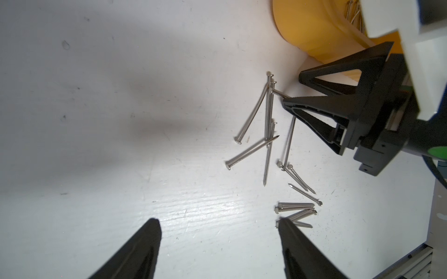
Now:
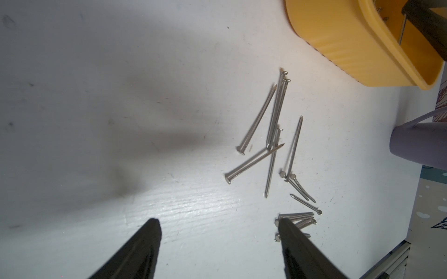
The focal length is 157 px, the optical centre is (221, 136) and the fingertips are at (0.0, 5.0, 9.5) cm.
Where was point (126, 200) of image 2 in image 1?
[144, 179]
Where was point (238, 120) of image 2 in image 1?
[235, 114]
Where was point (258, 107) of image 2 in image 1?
[253, 104]
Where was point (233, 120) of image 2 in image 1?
[230, 114]
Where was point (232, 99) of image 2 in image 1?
[229, 96]
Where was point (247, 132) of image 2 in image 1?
[243, 125]
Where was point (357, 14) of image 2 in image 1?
[330, 22]
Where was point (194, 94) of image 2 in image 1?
[197, 93]
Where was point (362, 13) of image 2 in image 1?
[334, 21]
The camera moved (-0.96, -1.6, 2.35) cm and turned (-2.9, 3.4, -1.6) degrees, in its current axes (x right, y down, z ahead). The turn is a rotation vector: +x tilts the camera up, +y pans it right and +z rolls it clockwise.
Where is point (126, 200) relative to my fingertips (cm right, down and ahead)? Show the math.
Match in image 1: (144, 179)
Lens distortion: small
Without the rotation = (144, 179) rotated by (2.9, -3.4, 1.6) degrees = (132, 169)
Parallax in y = 169 - 200 = -31 px
Pixels from centre = 169 - 136 = 33 px
Depth = (focal length · move down - pixels from centre · move ahead) / parallax = (157 · (-1.6) - 33 · 2.35) / (-31) = (-251.2 - 77.55) / (-31) = -328.75 / (-31) = 10.6 cm
Right of the camera ≈ -6.4 cm
Down from the camera ≈ 4.1 cm
From the fingertips = (right, down, depth) - fingertips = (-6.4, 4.1, 10.6) - (0.0, 5.0, 9.5) = (-6.4, -0.9, 1.1) cm
Between the fingers? no
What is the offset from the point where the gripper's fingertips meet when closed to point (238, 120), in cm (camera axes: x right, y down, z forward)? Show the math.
Match in image 1: (235, 114)
Lens distortion: small, but non-square pixels can throw off triangulation
Depth by eye ≈ 14.5 cm
Right of the camera = (x - centre x) · depth / focal length = (238 - 221) · 14.5 / 157 = 1.6 cm
Down from the camera = (y - centre y) · depth / focal length = (120 - 136) · 14.5 / 157 = -1.5 cm
From the fingertips = (right, down, depth) - fingertips = (1.6, -1.5, 14.5) - (0.0, 5.0, 9.5) = (1.6, -6.5, 5.0) cm
Between the fingers? no
